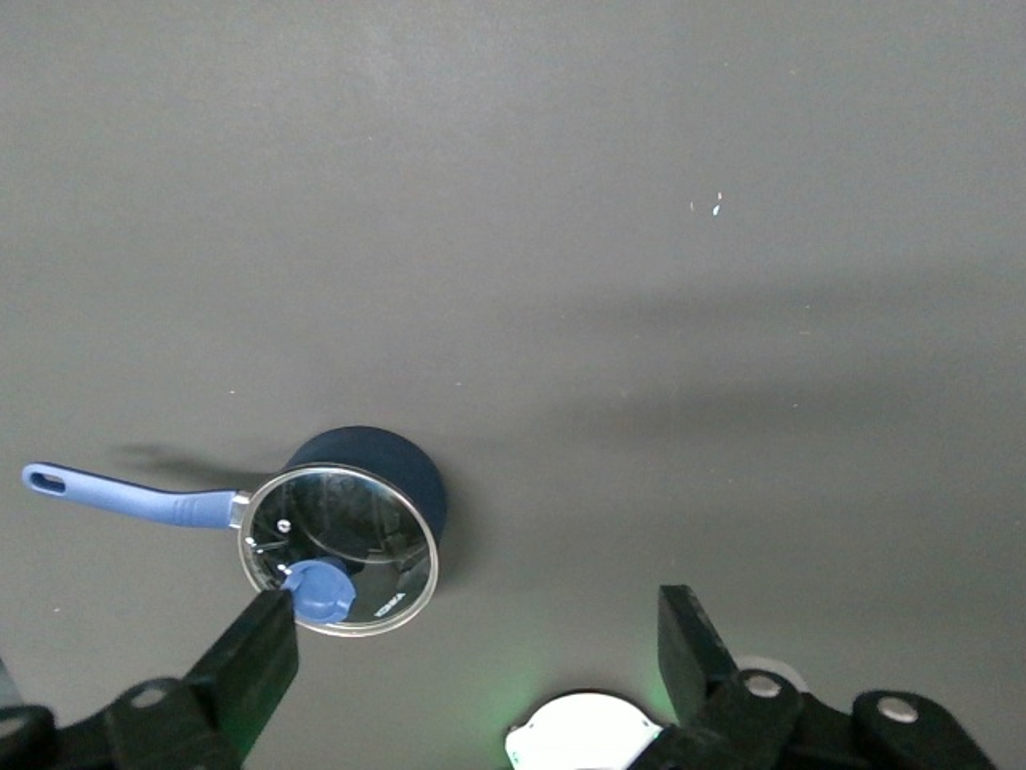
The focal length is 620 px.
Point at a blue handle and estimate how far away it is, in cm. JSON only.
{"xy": [129, 493], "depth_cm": 53.1}
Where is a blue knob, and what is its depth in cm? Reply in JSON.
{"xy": [323, 591], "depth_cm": 52.3}
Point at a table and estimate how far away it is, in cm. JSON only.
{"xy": [475, 621], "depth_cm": 65.1}
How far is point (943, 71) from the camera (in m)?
0.43
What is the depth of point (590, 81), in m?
0.45
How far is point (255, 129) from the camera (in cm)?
47.9
